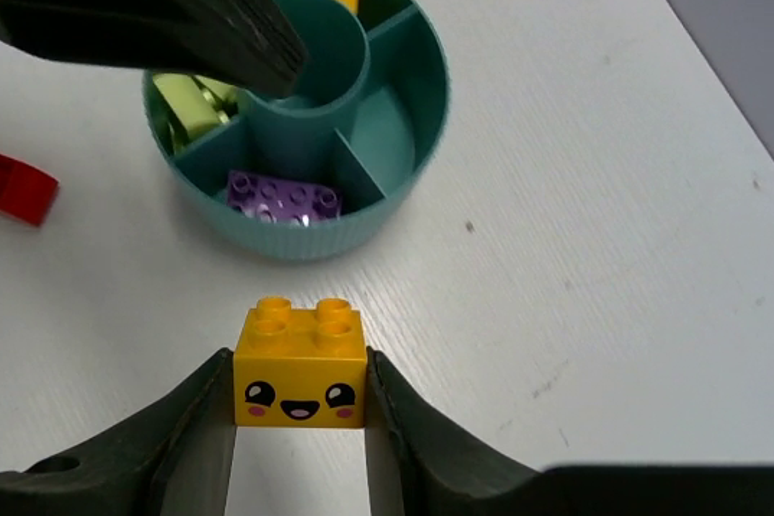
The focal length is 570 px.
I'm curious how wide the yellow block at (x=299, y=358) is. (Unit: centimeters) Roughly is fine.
3
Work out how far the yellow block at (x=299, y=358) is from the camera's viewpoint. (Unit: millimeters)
131
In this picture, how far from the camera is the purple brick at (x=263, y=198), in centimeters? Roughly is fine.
29
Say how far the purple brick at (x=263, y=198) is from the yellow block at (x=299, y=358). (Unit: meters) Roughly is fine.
0.18
